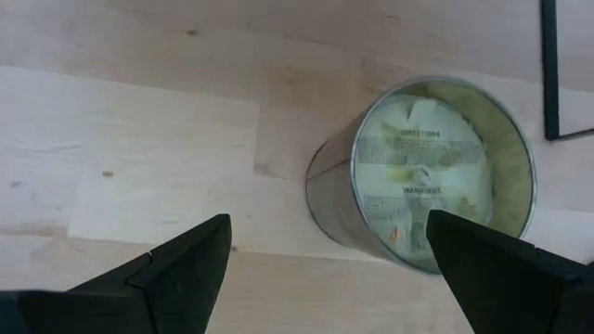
need distance the greenish-gold tin near (422, 172) to the surface at (512, 175)
(in cm)
Answer:
3.8cm
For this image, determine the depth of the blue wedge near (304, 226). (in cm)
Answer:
not found
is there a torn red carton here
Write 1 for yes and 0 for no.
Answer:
0
